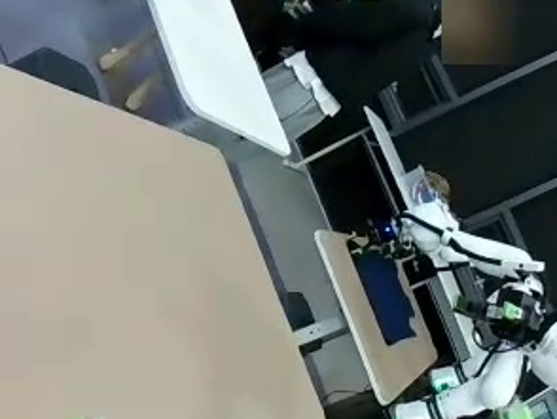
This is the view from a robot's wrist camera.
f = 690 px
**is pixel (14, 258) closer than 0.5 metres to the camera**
no

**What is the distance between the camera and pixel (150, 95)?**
2.90 metres

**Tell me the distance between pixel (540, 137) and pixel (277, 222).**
1.99 metres

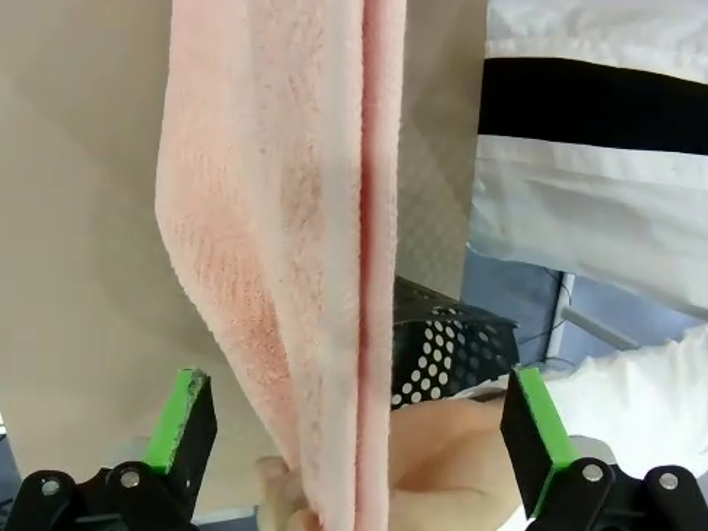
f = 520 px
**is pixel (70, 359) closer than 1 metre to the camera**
yes

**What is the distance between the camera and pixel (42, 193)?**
0.45 metres

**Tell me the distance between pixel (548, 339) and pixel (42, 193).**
2.05 metres

